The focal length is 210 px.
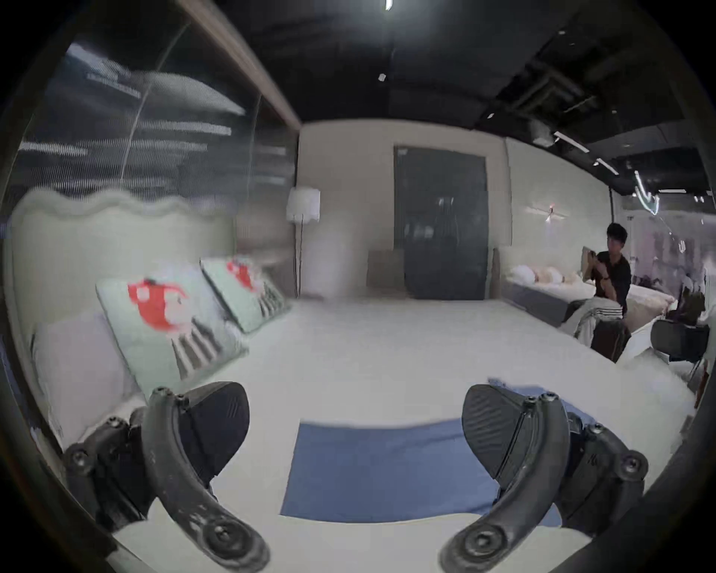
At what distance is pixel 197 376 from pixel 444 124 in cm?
379.5

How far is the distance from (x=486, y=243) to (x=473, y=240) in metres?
0.242

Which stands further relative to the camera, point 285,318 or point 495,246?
point 495,246

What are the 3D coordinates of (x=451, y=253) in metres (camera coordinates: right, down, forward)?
(1.328, -0.473, 2.832)

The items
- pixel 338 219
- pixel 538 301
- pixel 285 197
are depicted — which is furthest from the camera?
pixel 338 219

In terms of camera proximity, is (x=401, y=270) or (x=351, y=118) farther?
(x=351, y=118)

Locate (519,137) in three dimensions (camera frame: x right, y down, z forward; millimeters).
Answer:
(2804, -2597, 2357)

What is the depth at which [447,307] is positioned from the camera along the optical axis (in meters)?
1.229

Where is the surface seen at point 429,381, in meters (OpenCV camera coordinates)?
(0.196, 0.264, 0.529)

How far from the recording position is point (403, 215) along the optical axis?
276.3 centimetres

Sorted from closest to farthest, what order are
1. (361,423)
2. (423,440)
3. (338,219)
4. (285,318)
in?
(423,440) → (361,423) → (285,318) → (338,219)

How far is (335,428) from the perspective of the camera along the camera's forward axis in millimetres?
376

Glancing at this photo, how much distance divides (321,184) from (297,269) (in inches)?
48.94

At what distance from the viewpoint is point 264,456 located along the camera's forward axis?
284mm

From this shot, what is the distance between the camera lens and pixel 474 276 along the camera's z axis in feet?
9.447

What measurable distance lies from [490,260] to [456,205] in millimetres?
987

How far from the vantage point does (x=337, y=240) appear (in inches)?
111.68

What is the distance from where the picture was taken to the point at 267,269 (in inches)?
82.08

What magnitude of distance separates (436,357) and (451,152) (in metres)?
3.119

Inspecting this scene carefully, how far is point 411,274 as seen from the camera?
114.45 inches

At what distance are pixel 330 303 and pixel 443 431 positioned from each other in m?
1.071

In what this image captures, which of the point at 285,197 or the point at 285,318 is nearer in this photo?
the point at 285,318

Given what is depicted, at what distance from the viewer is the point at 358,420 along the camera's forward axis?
39.9 cm
